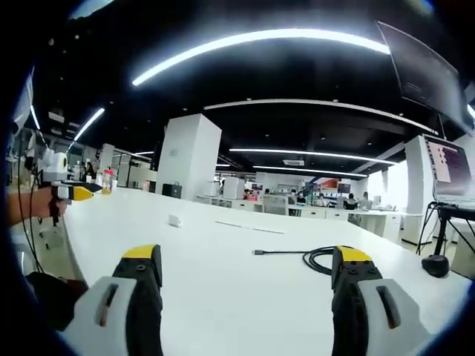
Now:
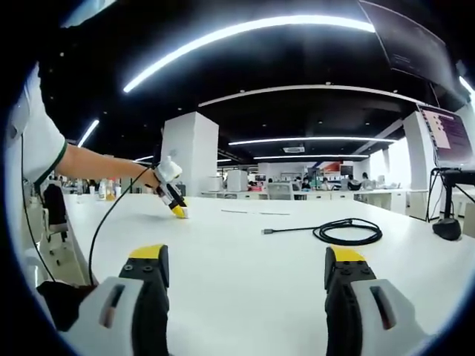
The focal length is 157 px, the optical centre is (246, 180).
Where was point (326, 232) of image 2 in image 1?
[315, 258]
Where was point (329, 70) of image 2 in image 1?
[337, 87]
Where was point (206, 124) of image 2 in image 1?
[210, 127]
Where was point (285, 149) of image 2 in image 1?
[285, 161]
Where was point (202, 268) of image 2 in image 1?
[193, 286]
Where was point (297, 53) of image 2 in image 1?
[307, 67]
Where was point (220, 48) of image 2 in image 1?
[233, 54]
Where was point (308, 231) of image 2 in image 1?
[298, 255]
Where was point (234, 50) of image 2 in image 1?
[246, 58]
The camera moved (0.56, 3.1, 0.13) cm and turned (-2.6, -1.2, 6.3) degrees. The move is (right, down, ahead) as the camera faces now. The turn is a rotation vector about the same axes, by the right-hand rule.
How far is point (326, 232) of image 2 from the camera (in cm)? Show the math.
Match in image 1: (315, 258)
Lens distortion: too large to triangulate
Estimated depth ≈ 32.0 cm
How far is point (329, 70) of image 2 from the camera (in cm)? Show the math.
Match in image 1: (337, 87)
Lens distortion: too large to triangulate
Estimated depth ≈ 193.9 cm
